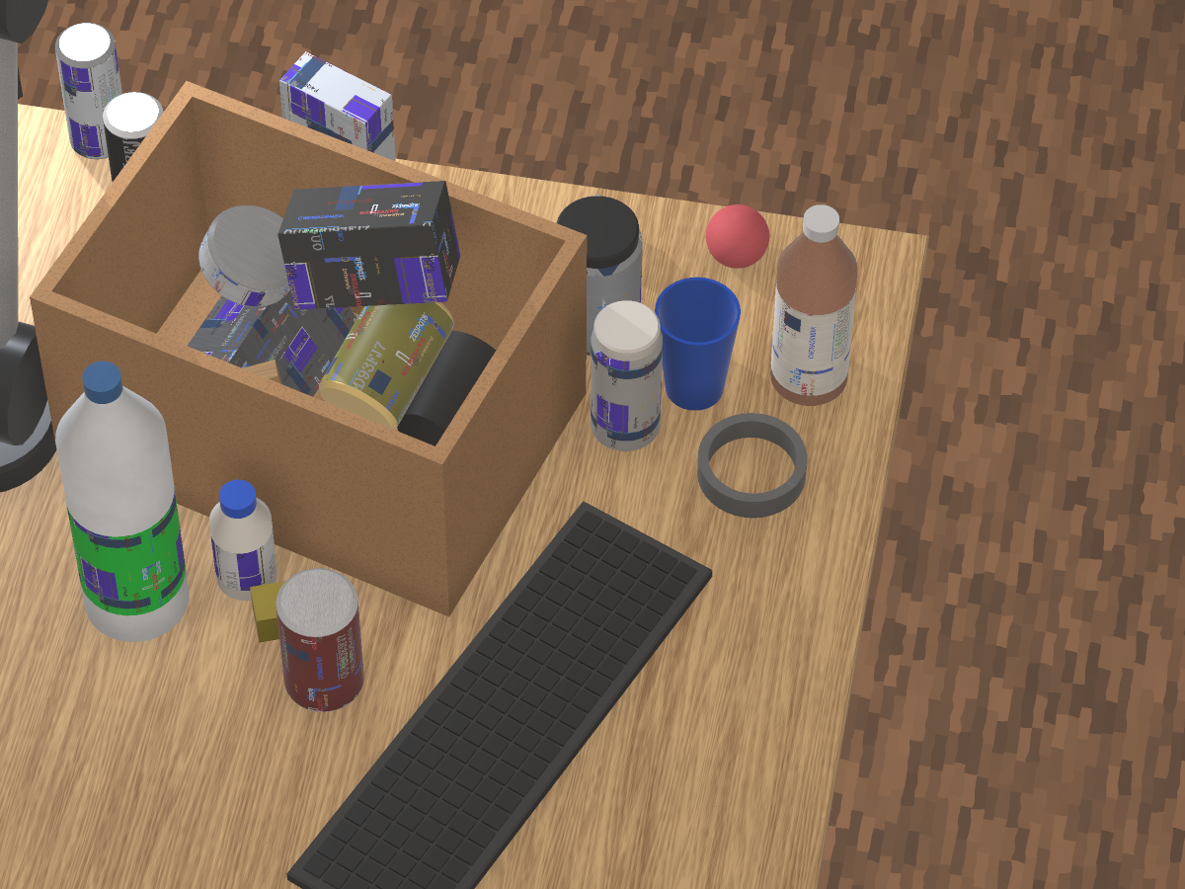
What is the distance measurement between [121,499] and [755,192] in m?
1.795

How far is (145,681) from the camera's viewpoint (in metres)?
3.340

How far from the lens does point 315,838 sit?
3239mm

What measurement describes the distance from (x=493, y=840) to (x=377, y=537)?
277 millimetres

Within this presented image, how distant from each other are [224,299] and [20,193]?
288mm

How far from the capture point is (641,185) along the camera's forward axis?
191.64 inches

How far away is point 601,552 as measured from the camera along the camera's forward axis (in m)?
3.396

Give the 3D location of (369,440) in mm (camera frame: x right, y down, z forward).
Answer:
(-178, -4, 3222)

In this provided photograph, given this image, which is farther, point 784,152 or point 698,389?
point 784,152

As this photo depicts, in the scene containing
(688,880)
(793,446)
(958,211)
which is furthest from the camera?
(958,211)

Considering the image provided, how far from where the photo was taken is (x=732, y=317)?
11.329 ft

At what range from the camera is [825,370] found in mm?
3469

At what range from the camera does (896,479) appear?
4.614m

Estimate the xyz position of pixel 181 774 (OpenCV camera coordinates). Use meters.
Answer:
(-0.335, 0.269, 3.287)

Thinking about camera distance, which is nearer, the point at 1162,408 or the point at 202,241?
the point at 202,241

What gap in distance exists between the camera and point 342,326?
3493 mm

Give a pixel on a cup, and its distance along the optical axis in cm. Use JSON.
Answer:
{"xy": [696, 340], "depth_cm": 350.7}

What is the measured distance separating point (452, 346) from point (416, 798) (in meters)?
0.417

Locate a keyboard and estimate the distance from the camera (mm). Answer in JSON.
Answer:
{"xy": [508, 713], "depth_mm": 3306}
